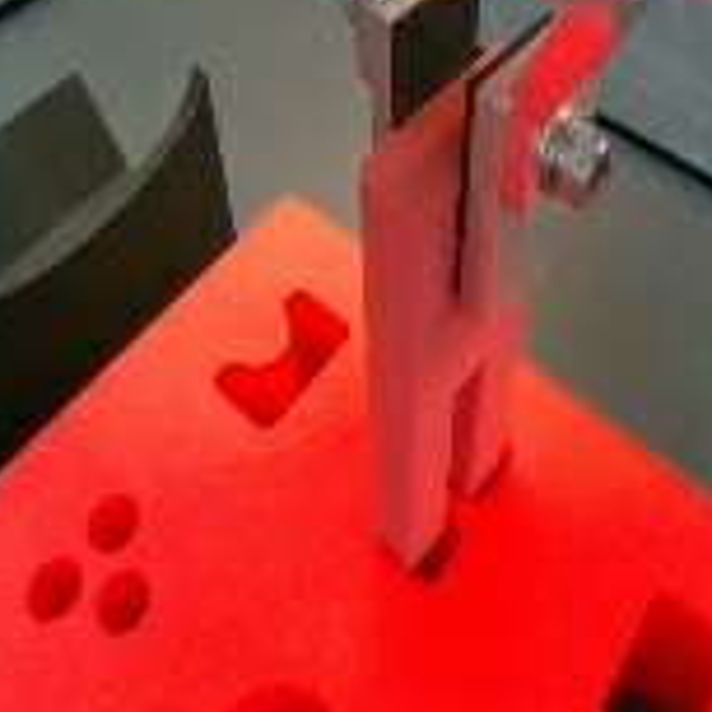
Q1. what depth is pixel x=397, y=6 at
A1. 12.7cm

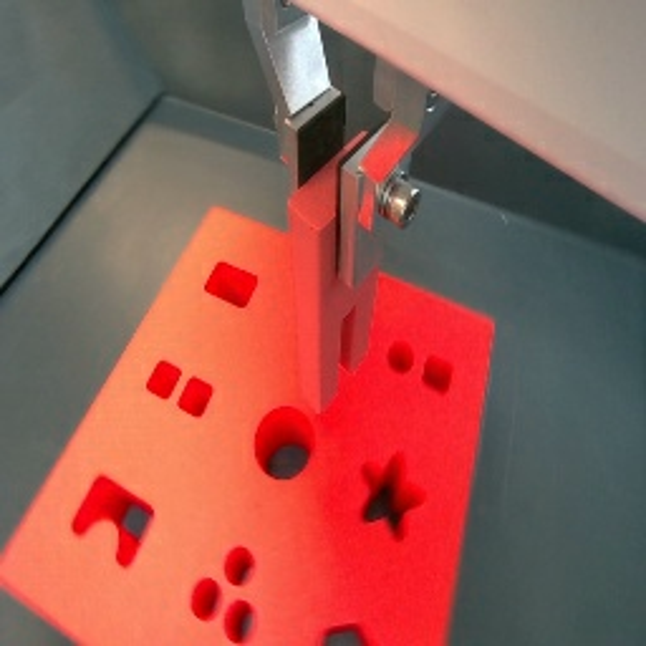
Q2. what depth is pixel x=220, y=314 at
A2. 27.7cm

